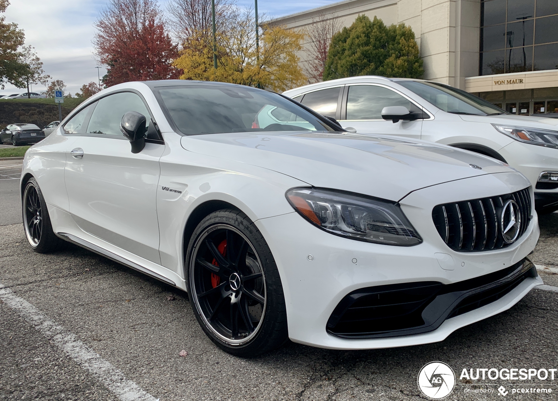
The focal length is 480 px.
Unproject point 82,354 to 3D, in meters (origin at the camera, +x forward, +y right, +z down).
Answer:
(2.48, -1.03, 0.80)

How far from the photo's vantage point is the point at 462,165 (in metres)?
2.47

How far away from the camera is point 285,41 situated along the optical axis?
2100 cm

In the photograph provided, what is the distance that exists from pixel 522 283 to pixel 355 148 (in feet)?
3.72

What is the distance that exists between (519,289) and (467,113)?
10.8 ft

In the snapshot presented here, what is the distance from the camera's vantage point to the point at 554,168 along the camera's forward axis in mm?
4410

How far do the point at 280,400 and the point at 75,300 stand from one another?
6.29 feet

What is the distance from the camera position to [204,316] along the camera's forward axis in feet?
8.37

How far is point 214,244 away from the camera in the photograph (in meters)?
2.50

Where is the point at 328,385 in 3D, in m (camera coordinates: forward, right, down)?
(2.11, 0.22, 0.82)

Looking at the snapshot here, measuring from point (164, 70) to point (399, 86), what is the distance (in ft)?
91.1

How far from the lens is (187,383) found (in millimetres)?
2186

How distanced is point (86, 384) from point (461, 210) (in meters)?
1.89

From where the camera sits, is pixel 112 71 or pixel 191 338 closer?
pixel 191 338

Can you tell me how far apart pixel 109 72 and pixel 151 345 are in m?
34.2

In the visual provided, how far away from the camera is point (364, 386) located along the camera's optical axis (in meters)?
2.09

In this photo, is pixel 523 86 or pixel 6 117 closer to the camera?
pixel 523 86

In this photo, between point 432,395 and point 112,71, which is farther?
point 112,71

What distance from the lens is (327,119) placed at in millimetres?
3945

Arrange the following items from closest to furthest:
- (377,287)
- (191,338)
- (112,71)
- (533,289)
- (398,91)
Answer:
(377,287), (191,338), (533,289), (398,91), (112,71)

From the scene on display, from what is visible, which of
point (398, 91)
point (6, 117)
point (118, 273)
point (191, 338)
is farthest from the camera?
point (6, 117)

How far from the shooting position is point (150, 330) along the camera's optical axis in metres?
2.77

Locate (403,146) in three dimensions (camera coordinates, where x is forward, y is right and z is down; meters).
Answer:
(2.81, 0.74, -0.32)
